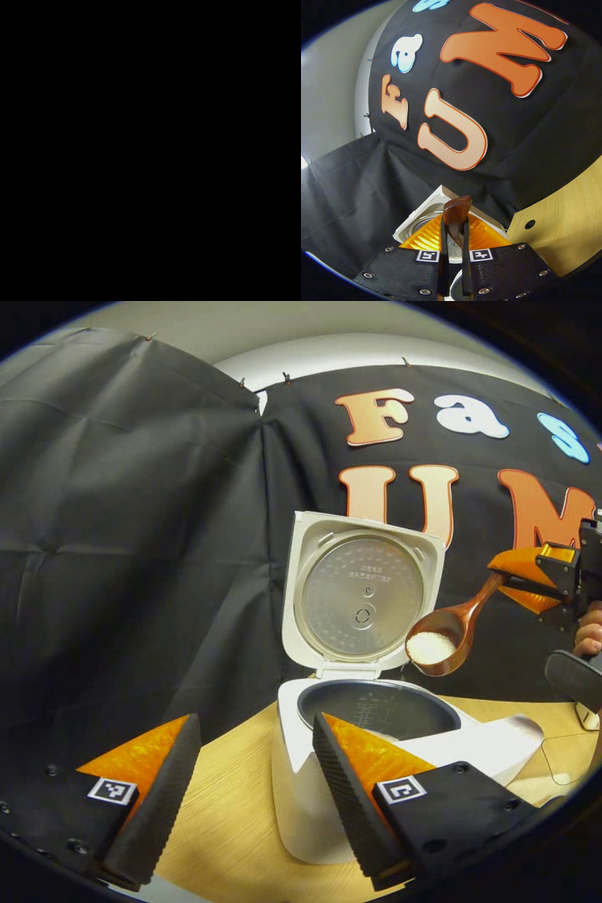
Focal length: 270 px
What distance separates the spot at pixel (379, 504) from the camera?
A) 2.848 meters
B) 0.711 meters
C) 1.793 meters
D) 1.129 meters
B
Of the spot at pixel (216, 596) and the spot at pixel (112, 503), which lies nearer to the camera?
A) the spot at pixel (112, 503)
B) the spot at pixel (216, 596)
A
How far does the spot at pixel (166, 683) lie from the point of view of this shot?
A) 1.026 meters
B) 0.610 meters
B
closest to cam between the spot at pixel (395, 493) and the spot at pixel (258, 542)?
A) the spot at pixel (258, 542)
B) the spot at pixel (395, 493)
B
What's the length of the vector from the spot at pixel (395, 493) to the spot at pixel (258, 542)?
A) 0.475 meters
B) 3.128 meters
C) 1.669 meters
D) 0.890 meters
A
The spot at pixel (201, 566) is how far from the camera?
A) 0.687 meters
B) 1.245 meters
A
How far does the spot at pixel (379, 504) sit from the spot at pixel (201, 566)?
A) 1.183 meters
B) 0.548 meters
B
